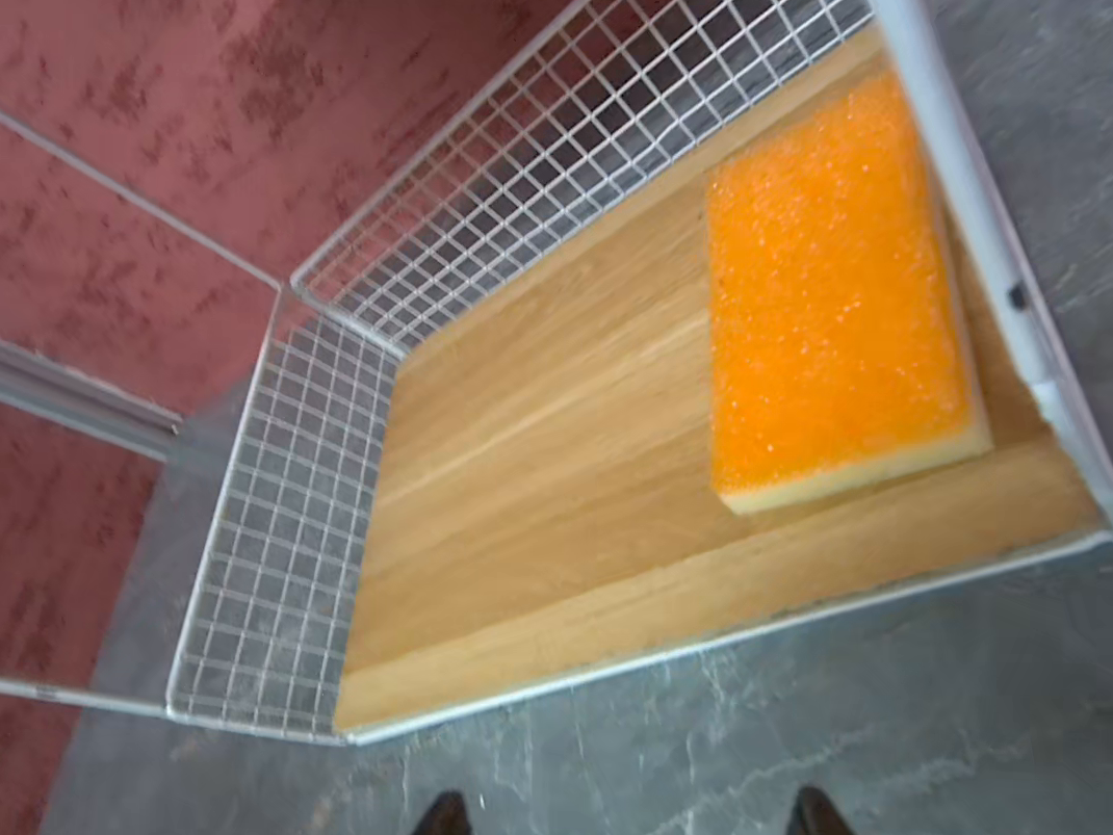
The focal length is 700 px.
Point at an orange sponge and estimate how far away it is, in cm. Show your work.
Position in the image: (849, 405)
Endpoints: (712, 316), (951, 264)
Size in the image = sqrt((951 - 712)^2 + (316 - 264)^2) = 245 px
Actual size: about 6.7 cm
Depth = focal length * actual size / size in the image = 700 * 6.7 / 245 = 19.1 cm
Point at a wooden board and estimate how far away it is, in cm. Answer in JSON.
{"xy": [558, 547], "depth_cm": 25.2}
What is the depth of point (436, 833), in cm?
8.4
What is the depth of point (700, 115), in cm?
31.3
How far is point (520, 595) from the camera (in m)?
0.255
